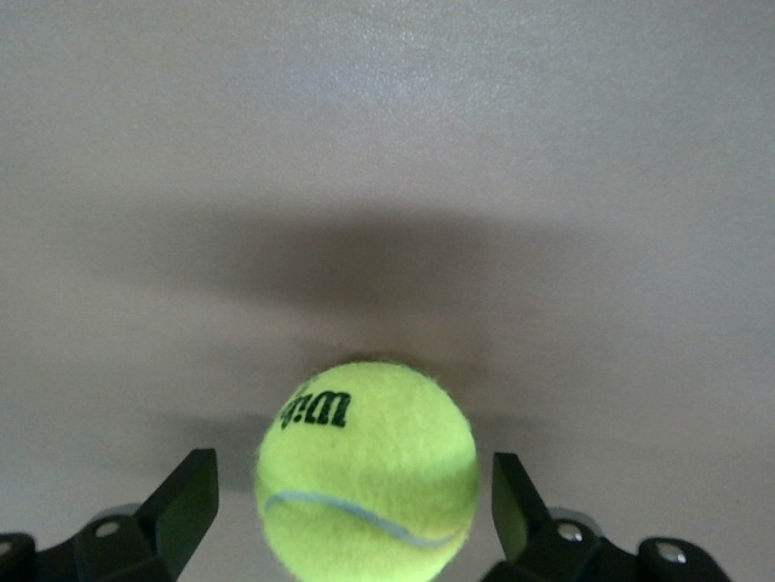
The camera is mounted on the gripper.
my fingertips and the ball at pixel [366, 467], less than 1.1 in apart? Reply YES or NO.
NO
